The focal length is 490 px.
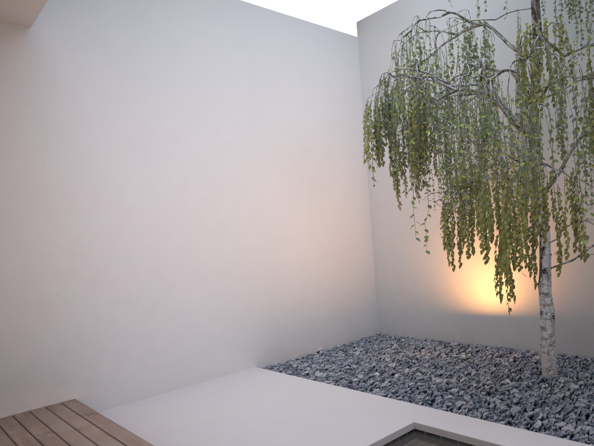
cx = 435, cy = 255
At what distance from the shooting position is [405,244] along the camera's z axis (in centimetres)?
504

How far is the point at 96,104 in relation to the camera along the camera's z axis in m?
3.43

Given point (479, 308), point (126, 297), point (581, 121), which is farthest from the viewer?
point (479, 308)

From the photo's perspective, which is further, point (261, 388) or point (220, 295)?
point (220, 295)

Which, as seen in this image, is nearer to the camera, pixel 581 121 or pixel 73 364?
pixel 581 121

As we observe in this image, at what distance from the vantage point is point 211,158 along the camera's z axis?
4.03 meters

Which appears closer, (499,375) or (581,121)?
(581,121)

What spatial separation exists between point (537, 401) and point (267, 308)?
260cm

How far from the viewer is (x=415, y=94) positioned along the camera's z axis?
2.73 metres

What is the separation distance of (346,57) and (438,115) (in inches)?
108

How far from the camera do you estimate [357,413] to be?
2.97m

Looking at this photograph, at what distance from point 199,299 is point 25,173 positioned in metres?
1.41

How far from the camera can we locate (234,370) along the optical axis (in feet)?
13.6

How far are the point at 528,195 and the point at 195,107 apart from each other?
304cm

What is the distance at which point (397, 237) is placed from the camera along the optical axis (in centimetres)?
511

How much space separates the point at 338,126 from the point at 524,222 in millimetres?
3289

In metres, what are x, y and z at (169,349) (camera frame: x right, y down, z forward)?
(-2.03, 0.72, 3.77)

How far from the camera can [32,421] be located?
291cm

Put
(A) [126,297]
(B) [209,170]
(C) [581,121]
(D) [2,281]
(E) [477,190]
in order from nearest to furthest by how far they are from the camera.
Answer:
(C) [581,121]
(E) [477,190]
(D) [2,281]
(A) [126,297]
(B) [209,170]

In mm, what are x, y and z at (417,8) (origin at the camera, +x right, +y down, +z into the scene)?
(-202, -2365, 4665)

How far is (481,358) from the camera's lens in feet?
13.3

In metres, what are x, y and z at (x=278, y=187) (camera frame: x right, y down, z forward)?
(-1.45, -0.63, 4.50)

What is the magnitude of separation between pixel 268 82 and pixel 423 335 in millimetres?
2842
